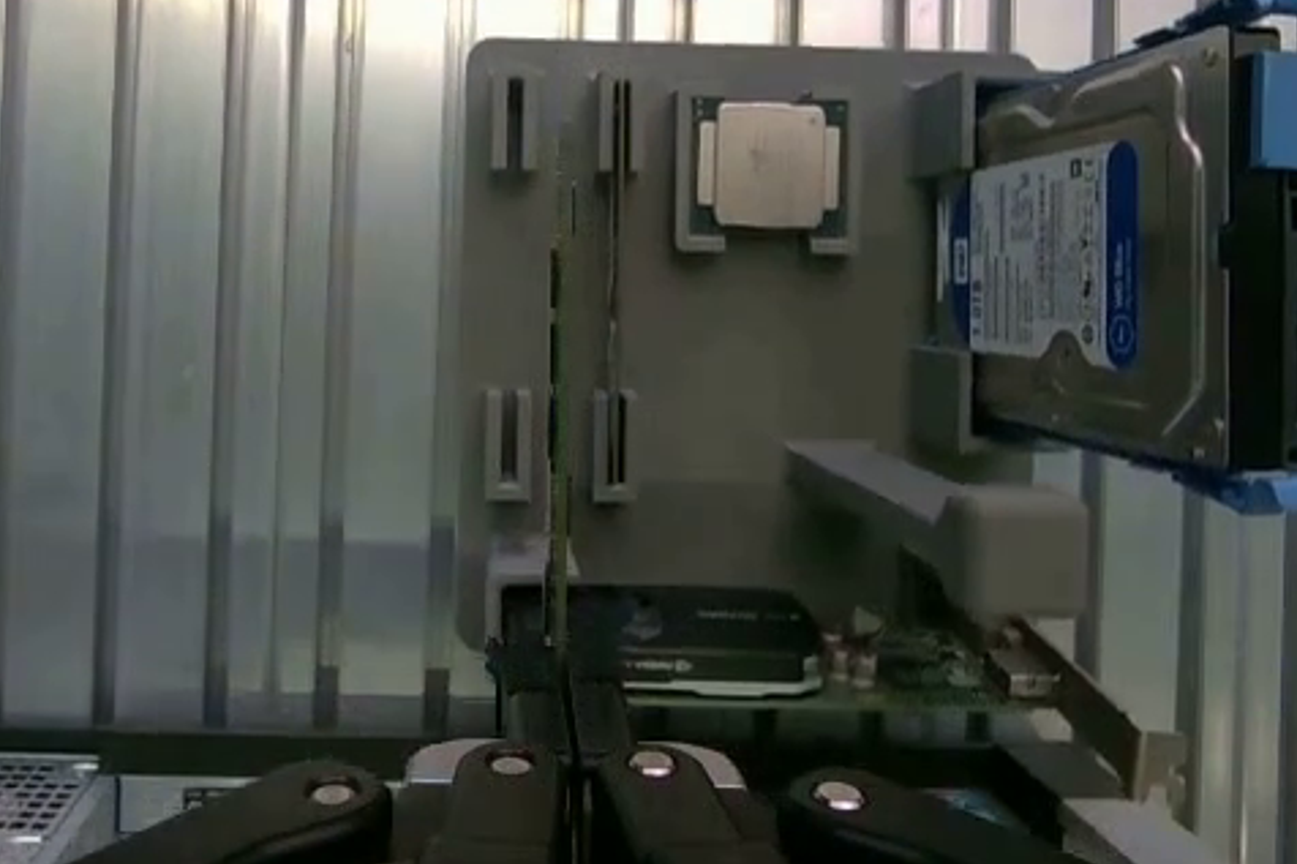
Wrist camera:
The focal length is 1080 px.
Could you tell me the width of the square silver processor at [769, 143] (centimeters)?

4.3cm

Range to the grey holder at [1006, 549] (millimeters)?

246mm

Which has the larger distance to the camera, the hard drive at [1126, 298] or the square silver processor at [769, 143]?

the square silver processor

